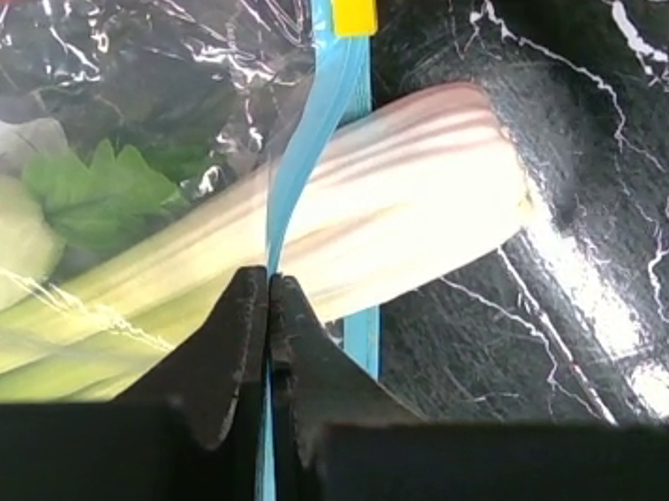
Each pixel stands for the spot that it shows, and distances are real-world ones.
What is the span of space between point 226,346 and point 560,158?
18.7 centimetres

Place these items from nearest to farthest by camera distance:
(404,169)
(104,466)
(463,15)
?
(104,466)
(404,169)
(463,15)

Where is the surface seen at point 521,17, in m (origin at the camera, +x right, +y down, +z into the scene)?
(0.063, -0.079, 0.248)

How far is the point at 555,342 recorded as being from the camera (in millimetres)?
265

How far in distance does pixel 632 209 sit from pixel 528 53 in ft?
0.21

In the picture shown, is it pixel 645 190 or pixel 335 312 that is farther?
pixel 645 190

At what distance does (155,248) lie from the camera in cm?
23.8

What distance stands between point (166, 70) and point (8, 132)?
0.219 ft

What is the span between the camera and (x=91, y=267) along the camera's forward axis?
9.79 inches

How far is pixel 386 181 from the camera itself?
0.22m

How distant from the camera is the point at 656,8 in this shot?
9.60 inches

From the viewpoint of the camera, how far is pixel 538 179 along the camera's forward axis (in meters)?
0.26

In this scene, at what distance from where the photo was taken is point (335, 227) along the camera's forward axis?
0.22 m

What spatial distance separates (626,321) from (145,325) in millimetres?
165

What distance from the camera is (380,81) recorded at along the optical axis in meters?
0.25

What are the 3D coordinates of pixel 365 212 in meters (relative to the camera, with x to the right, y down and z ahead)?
(0.009, -0.011, 0.220)

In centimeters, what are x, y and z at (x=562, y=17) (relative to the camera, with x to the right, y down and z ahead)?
(7.7, -7.8, 24.7)

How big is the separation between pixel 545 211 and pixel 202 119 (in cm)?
12.2

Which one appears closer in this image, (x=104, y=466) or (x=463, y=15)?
(x=104, y=466)

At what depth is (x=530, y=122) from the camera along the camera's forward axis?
0.25m

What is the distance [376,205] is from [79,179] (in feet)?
0.35

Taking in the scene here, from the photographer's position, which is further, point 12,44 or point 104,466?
point 12,44

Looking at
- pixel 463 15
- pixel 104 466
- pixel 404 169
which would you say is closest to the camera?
pixel 104 466
